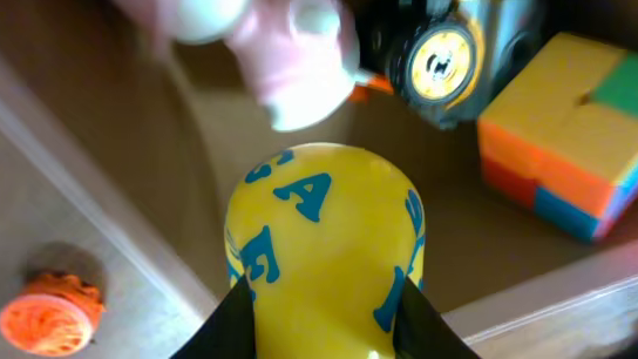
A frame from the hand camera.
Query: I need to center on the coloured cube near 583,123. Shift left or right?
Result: right
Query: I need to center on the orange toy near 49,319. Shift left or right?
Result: left
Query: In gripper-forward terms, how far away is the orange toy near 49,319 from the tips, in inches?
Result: 3.6
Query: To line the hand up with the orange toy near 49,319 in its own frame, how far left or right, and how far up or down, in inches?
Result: left 6.7, down 4.9
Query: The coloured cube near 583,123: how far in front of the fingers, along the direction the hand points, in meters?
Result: 0.048
